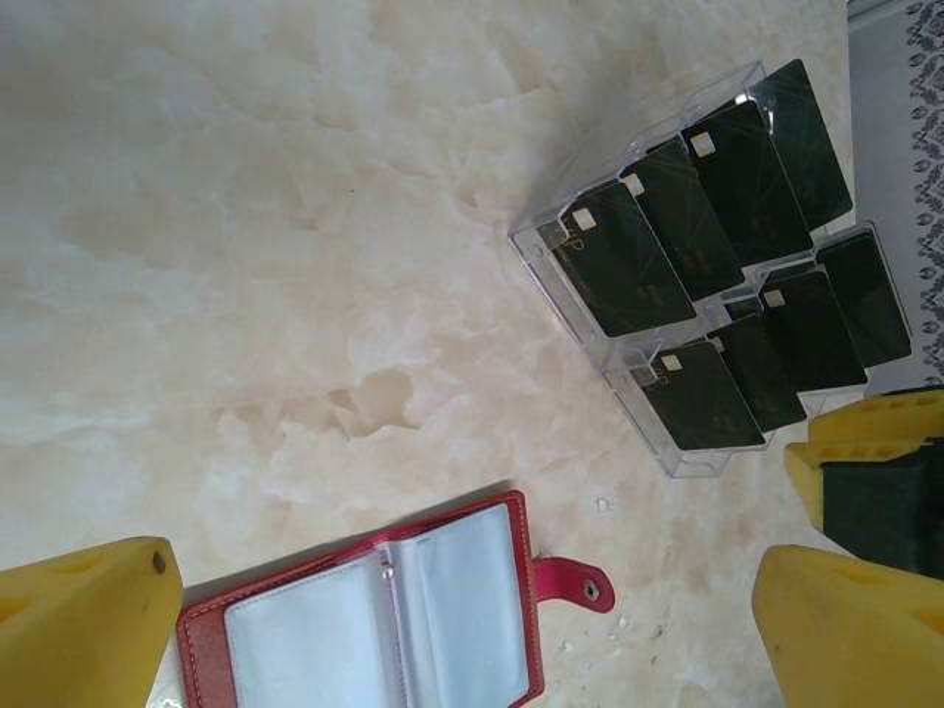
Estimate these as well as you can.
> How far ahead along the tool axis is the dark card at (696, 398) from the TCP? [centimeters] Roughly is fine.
23 cm
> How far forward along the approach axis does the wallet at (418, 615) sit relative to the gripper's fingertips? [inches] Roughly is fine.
4 in
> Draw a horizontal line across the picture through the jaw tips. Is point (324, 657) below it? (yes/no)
yes
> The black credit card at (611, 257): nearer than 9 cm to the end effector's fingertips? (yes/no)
no
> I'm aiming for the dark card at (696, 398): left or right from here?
right
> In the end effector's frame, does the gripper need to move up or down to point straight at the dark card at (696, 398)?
down
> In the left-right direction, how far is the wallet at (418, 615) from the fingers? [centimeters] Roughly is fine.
left 2 cm
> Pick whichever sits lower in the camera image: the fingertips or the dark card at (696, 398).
the fingertips
